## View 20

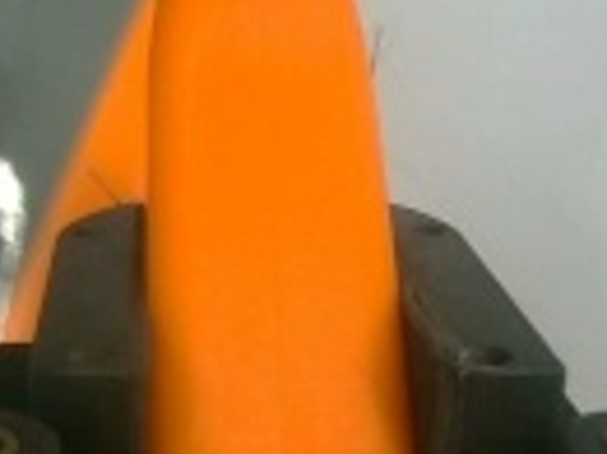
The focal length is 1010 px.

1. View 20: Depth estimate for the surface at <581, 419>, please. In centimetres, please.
Measured from the camera, the surface at <581, 419> is 7.8 centimeters away.
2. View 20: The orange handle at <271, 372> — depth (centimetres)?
The depth at the orange handle at <271, 372> is 8.5 centimeters.
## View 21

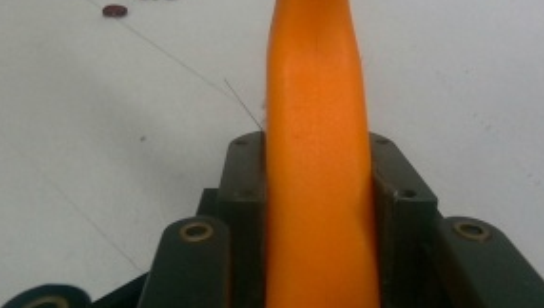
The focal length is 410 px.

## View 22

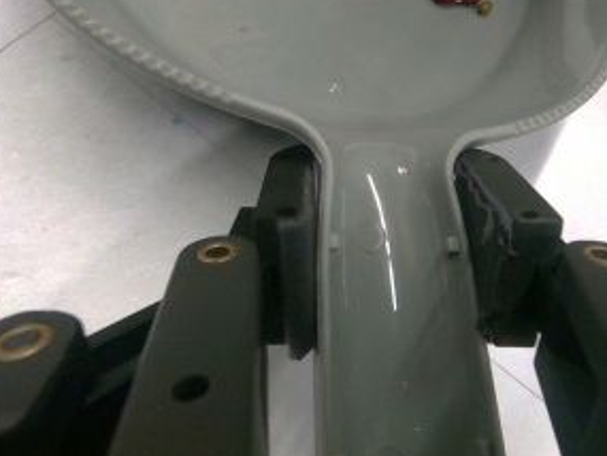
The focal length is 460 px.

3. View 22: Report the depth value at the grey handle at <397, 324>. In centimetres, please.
Seen from the camera, the grey handle at <397, 324> lies at a depth of 7.9 centimeters.
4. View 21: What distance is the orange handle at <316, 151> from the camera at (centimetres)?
The z-distance from the camera to the orange handle at <316, 151> is 9.0 centimeters.
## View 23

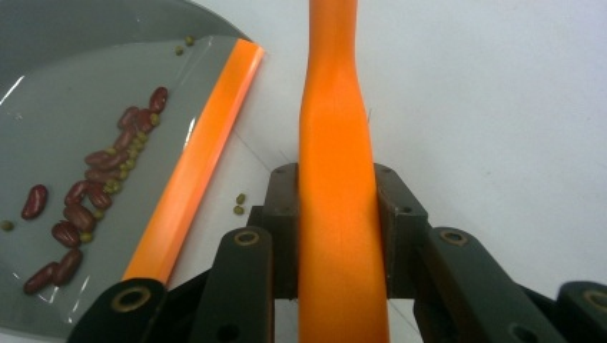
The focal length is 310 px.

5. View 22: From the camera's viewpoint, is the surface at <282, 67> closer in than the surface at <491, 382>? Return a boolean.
False
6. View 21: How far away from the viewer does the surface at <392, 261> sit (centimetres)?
The camera is separated from the surface at <392, 261> by 7.9 centimeters.
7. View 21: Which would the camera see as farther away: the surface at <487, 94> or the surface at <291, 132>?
Seen from the camera, of the surface at <487, 94> and the surface at <291, 132> the further one is the surface at <487, 94>.
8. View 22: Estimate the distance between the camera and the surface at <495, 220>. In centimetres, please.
The distance between the lens and the surface at <495, 220> is 7.7 centimeters.
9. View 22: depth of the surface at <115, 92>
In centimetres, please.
The camera sees the surface at <115, 92> at a depth of 12.6 centimeters.
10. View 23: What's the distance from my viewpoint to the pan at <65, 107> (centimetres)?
The depth of the pan at <65, 107> is 18.7 centimeters.
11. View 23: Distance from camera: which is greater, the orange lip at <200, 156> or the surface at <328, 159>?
Of the two, the orange lip at <200, 156> and the surface at <328, 159>, the farther is the orange lip at <200, 156>.
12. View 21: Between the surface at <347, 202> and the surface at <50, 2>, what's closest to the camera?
The nearer to the camera, of the surface at <347, 202> and the surface at <50, 2>, is the surface at <347, 202>.
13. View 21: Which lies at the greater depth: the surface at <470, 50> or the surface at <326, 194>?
Checking the surface at <470, 50> against the surface at <326, 194>, the farther from the camera turns out to be the surface at <470, 50>.
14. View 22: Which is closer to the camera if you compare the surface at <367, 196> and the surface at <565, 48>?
The surface at <367, 196> and the surface at <565, 48> differ in depth, and the closer of them is the surface at <367, 196>.
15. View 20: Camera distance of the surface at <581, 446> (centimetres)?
The depth of the surface at <581, 446> is 7.4 centimeters.
